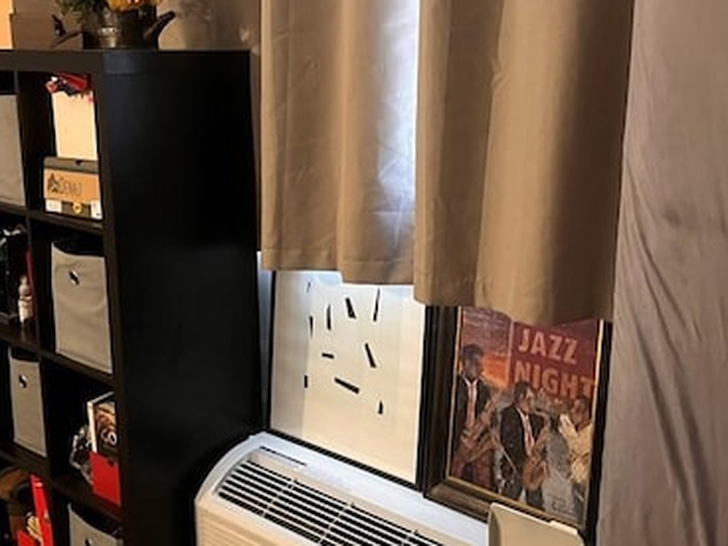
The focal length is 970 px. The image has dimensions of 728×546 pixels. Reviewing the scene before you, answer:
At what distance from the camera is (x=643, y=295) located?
1061 mm

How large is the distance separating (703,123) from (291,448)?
1.22m

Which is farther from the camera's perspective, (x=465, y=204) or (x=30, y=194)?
(x=30, y=194)

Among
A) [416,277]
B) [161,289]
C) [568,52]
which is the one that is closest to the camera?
[568,52]

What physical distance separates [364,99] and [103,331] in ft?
2.19

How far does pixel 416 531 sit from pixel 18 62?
3.57 feet

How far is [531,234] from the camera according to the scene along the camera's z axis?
1.35 m

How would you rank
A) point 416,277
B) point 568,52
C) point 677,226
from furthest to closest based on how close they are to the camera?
point 416,277, point 568,52, point 677,226

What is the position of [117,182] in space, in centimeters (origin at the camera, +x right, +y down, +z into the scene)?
(-42, -15, 167)

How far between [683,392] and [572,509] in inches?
23.1

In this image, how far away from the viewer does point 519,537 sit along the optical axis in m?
1.50

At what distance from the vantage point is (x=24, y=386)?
208 centimetres

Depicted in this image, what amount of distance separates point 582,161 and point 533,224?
0.11 m

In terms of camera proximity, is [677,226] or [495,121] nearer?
[677,226]

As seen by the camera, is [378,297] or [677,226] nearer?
[677,226]

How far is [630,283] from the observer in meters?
1.08

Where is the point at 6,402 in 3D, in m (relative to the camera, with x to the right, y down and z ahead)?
(-0.79, 0.29, 2.22)

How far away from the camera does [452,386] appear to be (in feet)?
5.65

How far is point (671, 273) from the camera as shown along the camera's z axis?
104 centimetres

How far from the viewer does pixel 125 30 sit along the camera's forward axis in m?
1.72

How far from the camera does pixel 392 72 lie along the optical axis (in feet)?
5.04

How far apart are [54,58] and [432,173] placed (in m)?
0.71

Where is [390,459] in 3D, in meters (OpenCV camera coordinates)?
(0.05, 0.35, 1.83)
